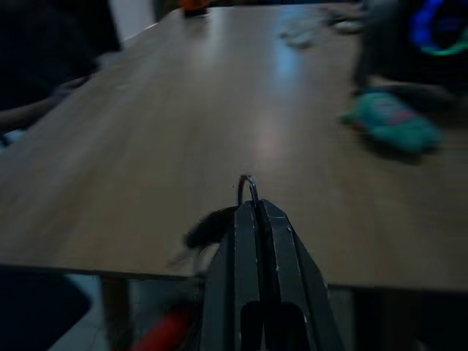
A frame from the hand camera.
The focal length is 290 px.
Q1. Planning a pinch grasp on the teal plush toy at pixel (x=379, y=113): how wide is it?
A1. 4.3 cm.

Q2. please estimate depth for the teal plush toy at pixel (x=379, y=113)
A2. 29.3 cm.

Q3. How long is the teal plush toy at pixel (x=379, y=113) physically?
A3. 8.9 cm.

